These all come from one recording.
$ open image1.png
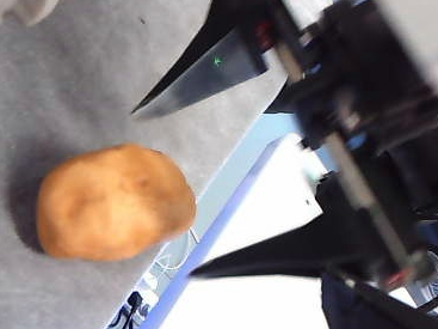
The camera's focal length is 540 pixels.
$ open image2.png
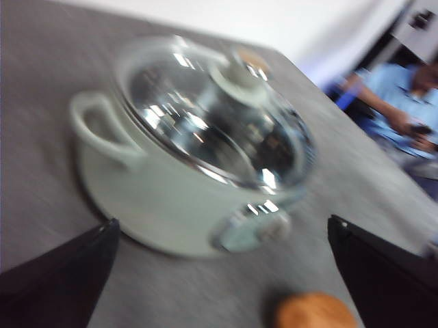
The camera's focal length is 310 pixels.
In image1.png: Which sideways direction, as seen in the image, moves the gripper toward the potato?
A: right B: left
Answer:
B
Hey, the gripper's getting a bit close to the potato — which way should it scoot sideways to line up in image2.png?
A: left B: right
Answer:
B
